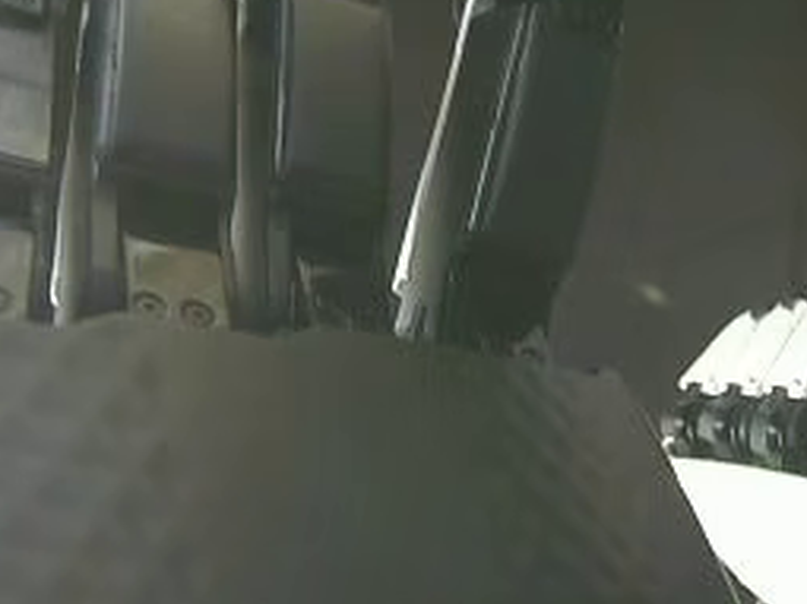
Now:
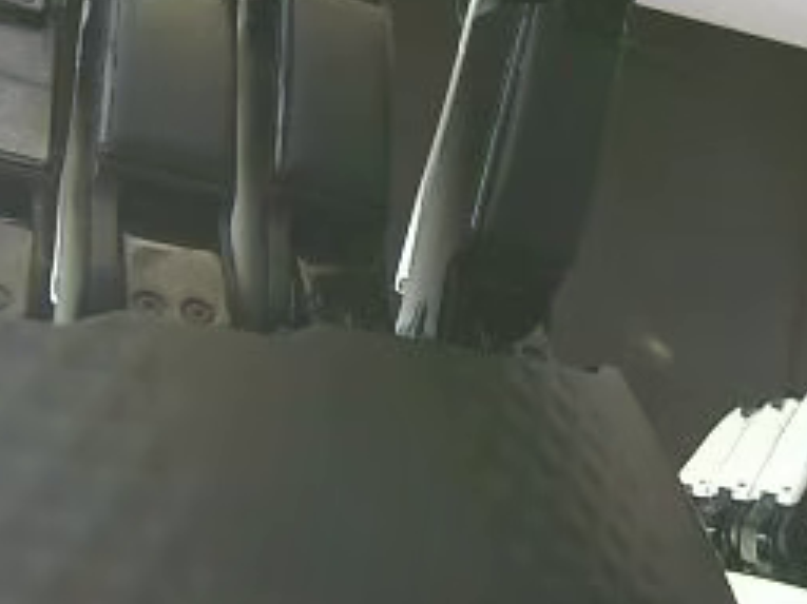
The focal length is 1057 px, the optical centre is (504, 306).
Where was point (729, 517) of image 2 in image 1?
[738, 412]
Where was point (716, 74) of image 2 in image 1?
out of view
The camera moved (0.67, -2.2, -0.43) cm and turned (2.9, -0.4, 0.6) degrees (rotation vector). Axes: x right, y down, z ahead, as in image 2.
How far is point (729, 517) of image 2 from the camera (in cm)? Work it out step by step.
Same point in image 1: (738, 412)
Lens distortion: small
Corrected for the turn = (738, 412) rotated by (-2.9, 0.4, -0.6) degrees = (749, 464)
Parallax in y = 464 - 517 = -53 px
Pixels from centre = 464 - 306 = 158 px
Depth = (focal length * move down - pixels from centre * move ahead) / parallax = (1057 * (-2.2) - 158 * (-0.43)) / (-53) = (-2325.4 - (-67.94)) / (-53) = -2257.46 / (-53) = 42.6 cm
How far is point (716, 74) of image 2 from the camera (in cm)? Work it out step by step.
Same point in image 1: out of view, so can't triangulate
Estimated depth: about 78.4 cm
